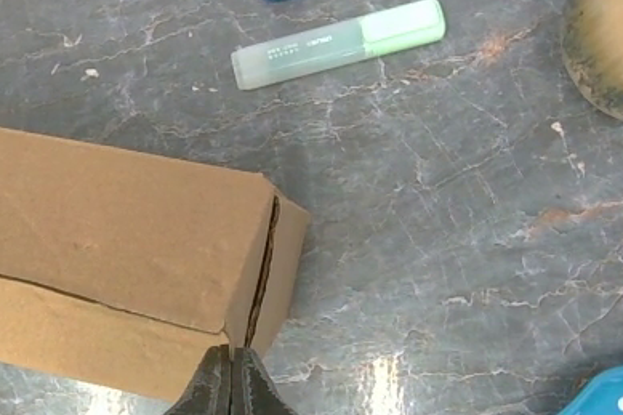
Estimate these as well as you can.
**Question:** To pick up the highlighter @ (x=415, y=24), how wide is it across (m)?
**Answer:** About 0.022 m.

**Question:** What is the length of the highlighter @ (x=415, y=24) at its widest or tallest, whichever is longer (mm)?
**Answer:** Around 117 mm long.

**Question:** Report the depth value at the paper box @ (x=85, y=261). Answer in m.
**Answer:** I'd estimate 0.170 m.

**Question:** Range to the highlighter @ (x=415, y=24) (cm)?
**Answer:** About 33.6 cm.

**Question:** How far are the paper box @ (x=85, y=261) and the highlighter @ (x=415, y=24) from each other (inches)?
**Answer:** I get 9.9 in.

